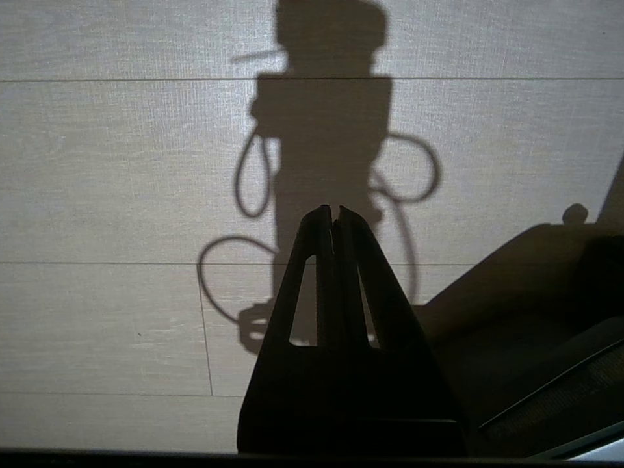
**Less than 100 centimeters between the lens and the point at (124, 445)?
(A) Yes
(B) No**
(A) Yes

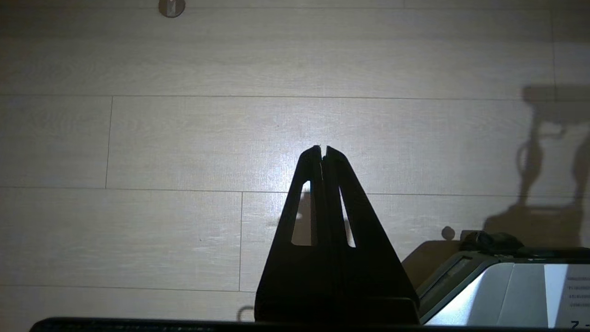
**Less than 100 centimeters between the lens and the point at (120, 291)?
(A) No
(B) Yes**
(B) Yes

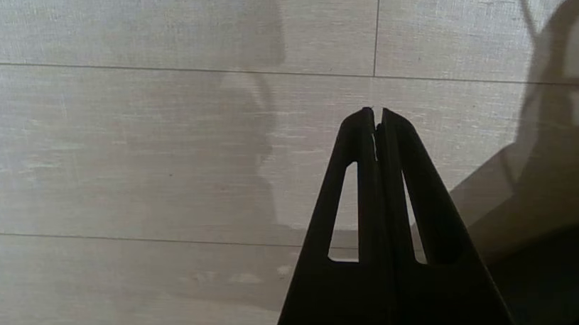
**Less than 100 centimeters between the lens and the point at (167, 155)?
(A) No
(B) Yes**
(B) Yes

